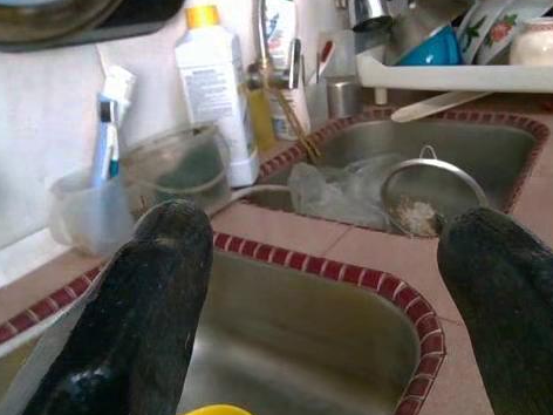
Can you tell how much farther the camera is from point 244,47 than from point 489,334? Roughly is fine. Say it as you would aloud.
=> sixty-four centimetres
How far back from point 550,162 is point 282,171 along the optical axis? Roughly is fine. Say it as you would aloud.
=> twelve centimetres
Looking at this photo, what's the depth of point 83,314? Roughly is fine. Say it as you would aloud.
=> seven centimetres
